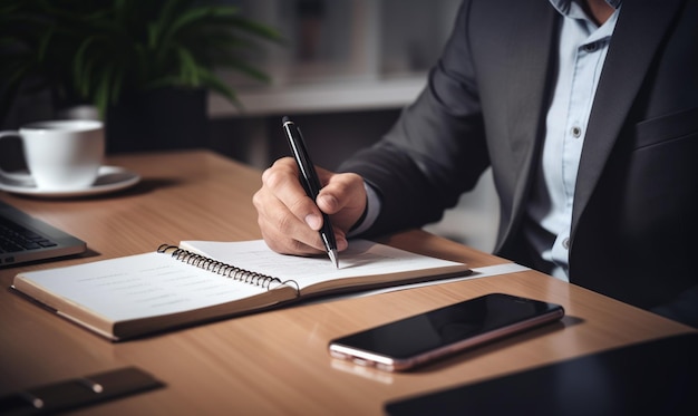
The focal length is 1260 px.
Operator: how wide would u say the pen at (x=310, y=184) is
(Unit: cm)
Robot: Approximately 1.3 centimetres
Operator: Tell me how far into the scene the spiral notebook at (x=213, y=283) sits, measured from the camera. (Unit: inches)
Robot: Approximately 34.4 inches
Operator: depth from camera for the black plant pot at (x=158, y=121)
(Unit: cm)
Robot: Approximately 151.2 centimetres
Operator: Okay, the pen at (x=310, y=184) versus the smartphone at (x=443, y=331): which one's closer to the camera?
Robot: The smartphone
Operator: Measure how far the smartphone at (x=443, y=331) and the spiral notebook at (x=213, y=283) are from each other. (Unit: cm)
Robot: Approximately 17.5 centimetres
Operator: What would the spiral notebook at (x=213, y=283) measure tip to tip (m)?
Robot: Approximately 0.314 metres
